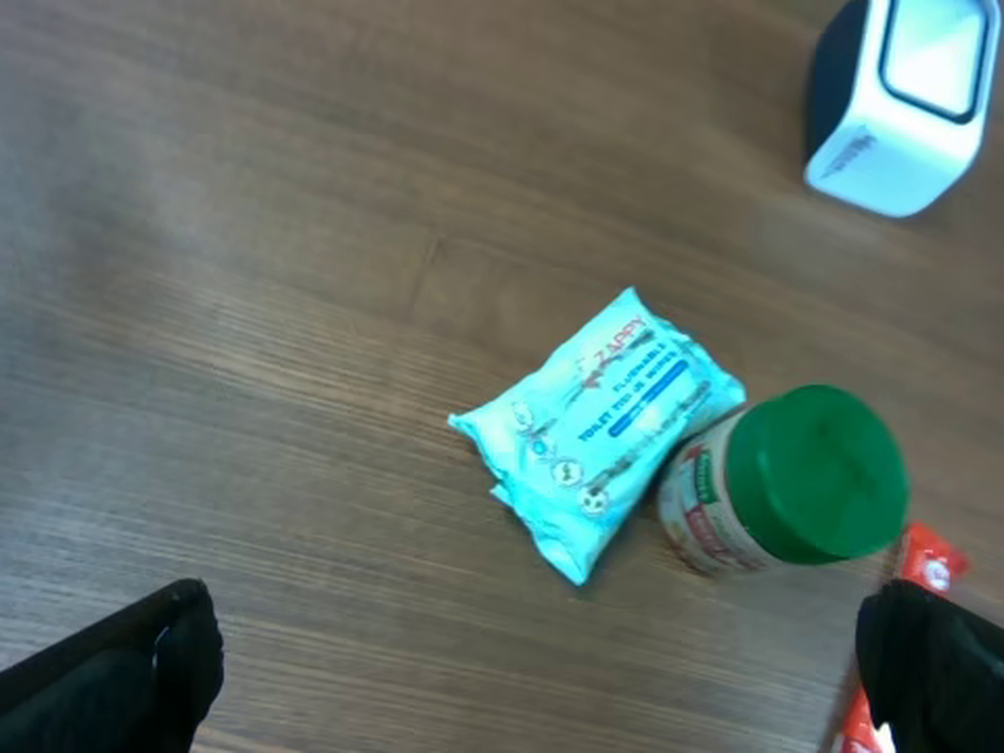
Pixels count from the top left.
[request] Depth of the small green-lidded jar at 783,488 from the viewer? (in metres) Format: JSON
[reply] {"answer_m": 0.241}
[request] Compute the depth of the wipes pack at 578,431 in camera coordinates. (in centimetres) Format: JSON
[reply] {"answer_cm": 28.9}
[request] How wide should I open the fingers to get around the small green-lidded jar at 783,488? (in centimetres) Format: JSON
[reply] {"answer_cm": 5.9}
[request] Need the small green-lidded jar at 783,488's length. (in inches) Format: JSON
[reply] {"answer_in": 3.9}
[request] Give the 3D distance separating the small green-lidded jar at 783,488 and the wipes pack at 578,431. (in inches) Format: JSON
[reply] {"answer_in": 3.4}
